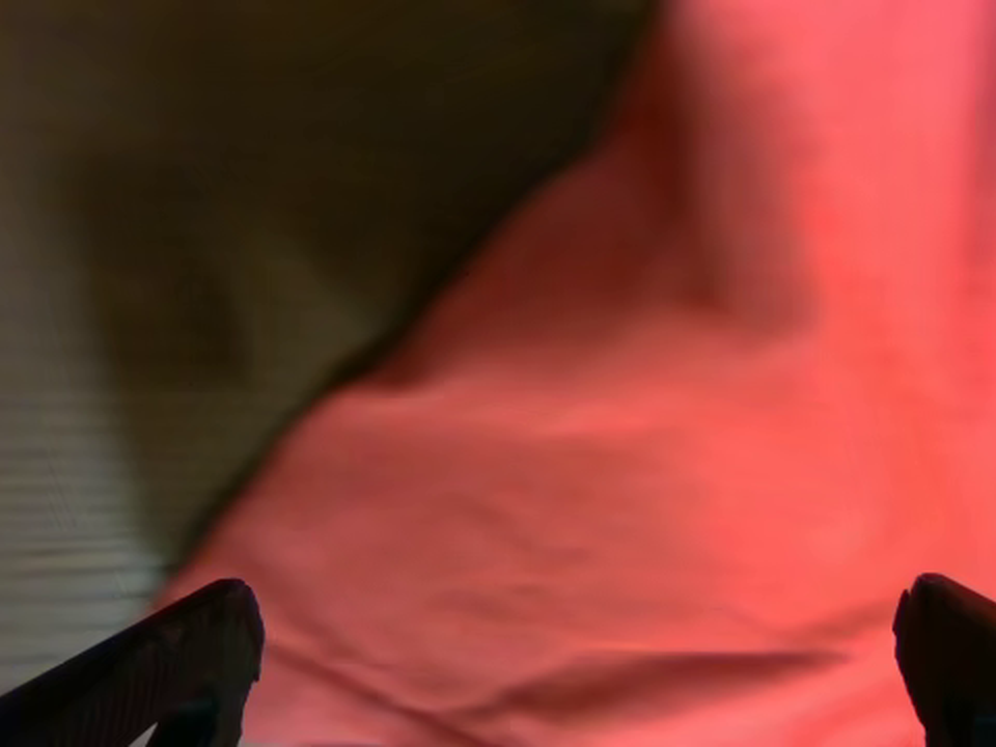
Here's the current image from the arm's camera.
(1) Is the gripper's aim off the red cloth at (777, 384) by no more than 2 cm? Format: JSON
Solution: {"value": false}
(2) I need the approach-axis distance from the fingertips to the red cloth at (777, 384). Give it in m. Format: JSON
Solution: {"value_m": 0.077}
